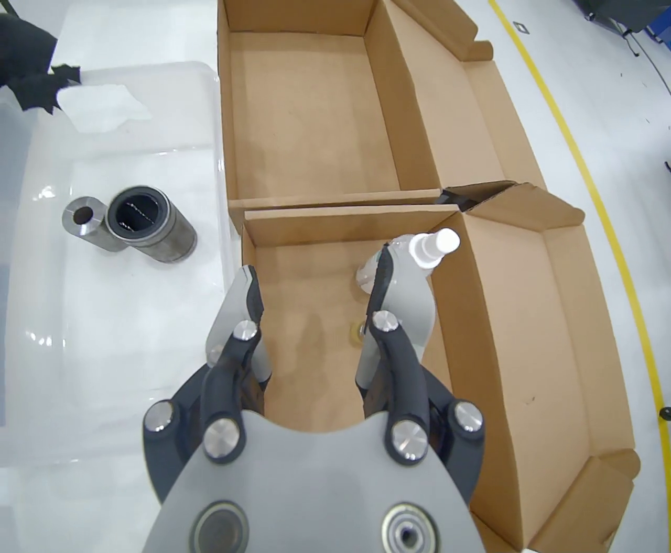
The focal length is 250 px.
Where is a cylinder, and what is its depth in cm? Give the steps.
Position in the image: (140, 218)
Endpoints: (139, 250), (167, 198)
Apparent size = sqrt((167 - 139)^2 + (250 - 198)^2) = 59 px
Real size: about 5.0 cm
Depth = focal length * real size / apparent size = 250 * 5.0 / 59 = 21.2 cm
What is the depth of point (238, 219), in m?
0.223
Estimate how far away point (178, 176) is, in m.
0.285
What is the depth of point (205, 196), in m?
0.285
